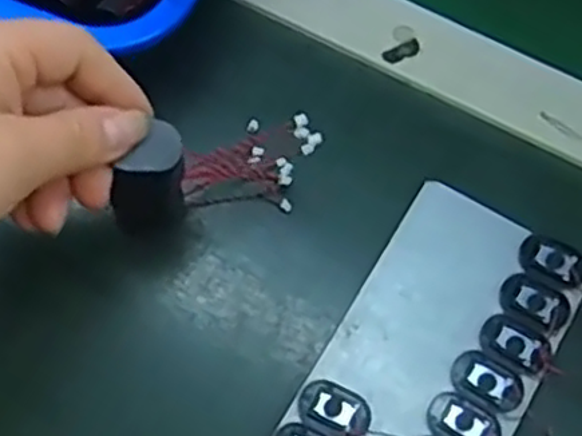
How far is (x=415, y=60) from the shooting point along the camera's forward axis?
394mm

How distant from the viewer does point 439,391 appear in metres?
0.331

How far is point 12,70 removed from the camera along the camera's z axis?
0.853 ft

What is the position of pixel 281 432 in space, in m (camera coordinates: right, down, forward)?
(-0.004, 0.084, 0.321)

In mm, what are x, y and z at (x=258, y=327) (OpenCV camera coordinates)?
(-13, 46, 343)

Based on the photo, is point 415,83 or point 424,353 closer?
point 424,353

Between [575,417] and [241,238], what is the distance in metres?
0.153

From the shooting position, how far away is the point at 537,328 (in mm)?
344

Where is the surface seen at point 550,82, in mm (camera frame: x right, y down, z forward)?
(119, -63, 395)

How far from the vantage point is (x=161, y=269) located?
0.349 m

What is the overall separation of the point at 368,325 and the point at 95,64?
0.151m

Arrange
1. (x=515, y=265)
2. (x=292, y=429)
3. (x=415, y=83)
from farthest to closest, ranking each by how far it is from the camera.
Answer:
(x=415, y=83), (x=515, y=265), (x=292, y=429)

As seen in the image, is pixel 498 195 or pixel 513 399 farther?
pixel 498 195

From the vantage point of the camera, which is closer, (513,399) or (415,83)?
(513,399)

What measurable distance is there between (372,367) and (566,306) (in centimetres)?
8.5

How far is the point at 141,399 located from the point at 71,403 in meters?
0.029

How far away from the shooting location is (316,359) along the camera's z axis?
0.336 m

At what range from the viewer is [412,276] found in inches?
13.78

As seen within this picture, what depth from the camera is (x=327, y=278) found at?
0.354m

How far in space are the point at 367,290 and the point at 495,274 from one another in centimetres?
5.4

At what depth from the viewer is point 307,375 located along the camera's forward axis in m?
0.332

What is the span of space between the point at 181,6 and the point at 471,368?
0.189m

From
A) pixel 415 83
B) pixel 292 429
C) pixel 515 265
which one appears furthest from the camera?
pixel 415 83
